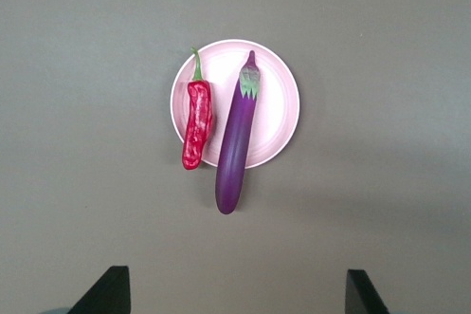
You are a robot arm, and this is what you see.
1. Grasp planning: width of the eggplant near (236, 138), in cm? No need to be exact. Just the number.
4
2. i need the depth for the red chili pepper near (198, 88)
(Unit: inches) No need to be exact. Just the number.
21
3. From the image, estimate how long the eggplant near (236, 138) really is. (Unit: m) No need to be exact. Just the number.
0.25
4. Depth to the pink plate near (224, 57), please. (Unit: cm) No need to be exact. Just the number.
57
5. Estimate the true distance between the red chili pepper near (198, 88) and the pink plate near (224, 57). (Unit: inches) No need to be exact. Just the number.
3
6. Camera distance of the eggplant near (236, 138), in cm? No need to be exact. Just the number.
54
